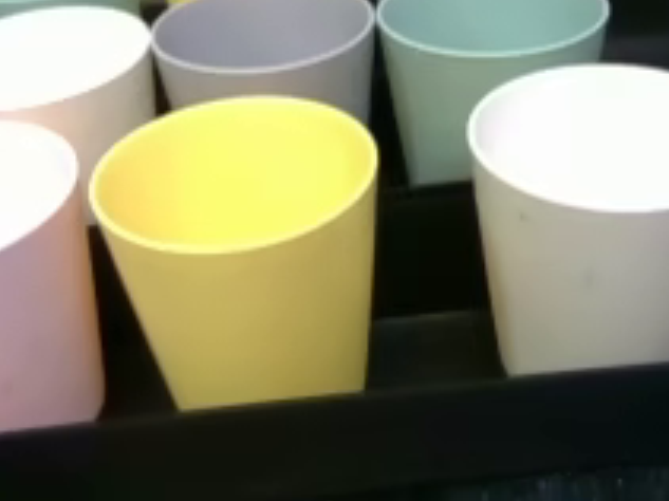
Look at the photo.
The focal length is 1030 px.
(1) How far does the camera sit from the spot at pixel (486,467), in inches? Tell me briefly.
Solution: About 11.6 in from the camera.
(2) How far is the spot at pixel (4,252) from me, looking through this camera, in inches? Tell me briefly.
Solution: Approximately 10.3 in.
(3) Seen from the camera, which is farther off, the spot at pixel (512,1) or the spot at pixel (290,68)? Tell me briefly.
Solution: The spot at pixel (512,1), I'd say.
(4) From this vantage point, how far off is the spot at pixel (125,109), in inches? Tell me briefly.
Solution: Approximately 13.9 in.
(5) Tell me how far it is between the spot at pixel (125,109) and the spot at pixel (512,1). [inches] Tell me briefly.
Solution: It's about 6.3 in.
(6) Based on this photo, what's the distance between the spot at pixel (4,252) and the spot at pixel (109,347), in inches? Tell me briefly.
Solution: Around 3.8 in, point to point.
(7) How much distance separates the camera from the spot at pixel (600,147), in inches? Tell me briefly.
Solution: About 12.7 in from the camera.
